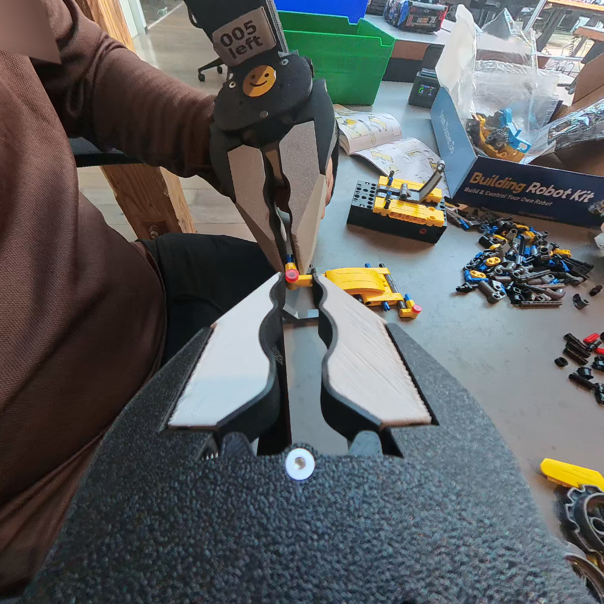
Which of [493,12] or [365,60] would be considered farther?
[493,12]

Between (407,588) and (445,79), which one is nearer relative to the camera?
(407,588)

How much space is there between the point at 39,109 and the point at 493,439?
350mm

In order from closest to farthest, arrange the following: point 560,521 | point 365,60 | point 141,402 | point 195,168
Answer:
1. point 141,402
2. point 560,521
3. point 195,168
4. point 365,60

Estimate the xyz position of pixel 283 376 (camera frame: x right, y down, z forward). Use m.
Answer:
(-0.014, 0.058, 0.198)

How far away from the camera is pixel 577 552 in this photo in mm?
130

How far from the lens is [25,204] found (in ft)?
0.583

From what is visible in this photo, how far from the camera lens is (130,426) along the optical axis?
0.062 metres

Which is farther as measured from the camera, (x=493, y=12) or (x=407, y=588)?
(x=493, y=12)

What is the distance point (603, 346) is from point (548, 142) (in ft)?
1.176

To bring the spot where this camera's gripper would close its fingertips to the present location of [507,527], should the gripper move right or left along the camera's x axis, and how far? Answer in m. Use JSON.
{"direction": "right", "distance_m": 0.038}

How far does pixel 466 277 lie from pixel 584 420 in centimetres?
13.8

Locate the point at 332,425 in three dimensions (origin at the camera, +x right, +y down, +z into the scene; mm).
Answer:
(9, 37, 76)

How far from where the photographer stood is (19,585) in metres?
0.181

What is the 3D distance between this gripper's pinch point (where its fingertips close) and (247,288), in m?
0.263

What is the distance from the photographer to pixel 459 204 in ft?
1.110

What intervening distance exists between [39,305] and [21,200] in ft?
0.243

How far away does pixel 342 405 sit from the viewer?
6.8cm

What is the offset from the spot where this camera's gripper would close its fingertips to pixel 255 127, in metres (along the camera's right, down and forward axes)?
(-0.032, -0.108, 0.024)

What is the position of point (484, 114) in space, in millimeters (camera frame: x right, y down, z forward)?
(298, -306, 413)

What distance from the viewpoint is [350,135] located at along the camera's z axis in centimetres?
39.1

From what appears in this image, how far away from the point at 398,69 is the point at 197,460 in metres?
0.914

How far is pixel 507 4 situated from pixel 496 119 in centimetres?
342.5

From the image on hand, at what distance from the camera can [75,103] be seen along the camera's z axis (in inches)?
10.57

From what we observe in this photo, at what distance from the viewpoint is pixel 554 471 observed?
0.511 feet

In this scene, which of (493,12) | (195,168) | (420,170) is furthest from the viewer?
(493,12)

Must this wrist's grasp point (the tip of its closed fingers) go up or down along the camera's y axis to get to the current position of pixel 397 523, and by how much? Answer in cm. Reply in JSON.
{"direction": "down", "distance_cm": 5.2}
